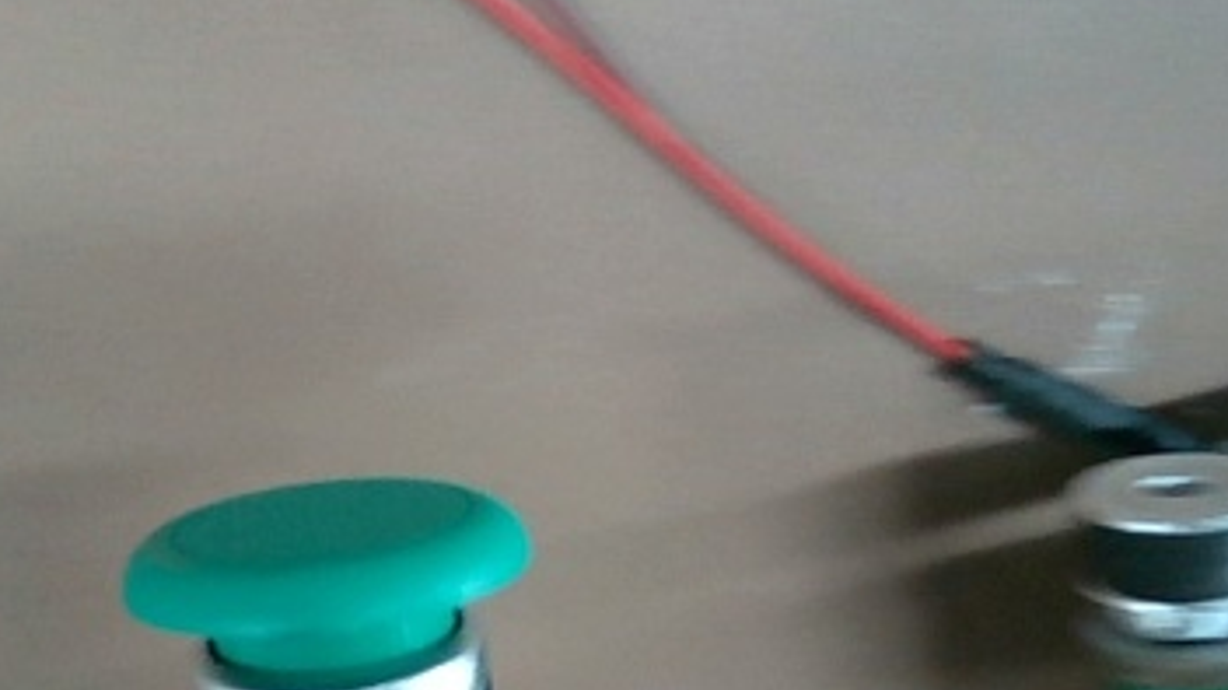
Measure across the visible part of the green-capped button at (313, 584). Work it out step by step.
Physical size ≈ 3.7 cm
Opposite edges: (128, 601), (525, 565)
Size in the image = √((525 − 128)² + (601 − 565)²) = 399 px
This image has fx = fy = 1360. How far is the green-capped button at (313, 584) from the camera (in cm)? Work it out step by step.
Distance = focal length × physical size ÷ size in the image = 1360 × 3.7 ÷ 399 = 12.6 cm
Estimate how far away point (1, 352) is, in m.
0.234
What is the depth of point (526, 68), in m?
0.225
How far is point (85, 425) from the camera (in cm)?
24.0
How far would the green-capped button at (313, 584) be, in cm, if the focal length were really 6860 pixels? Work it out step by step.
Distance = focal length × physical size ÷ size in the image = 6860 × 3.7 ÷ 399 = 63.6 cm
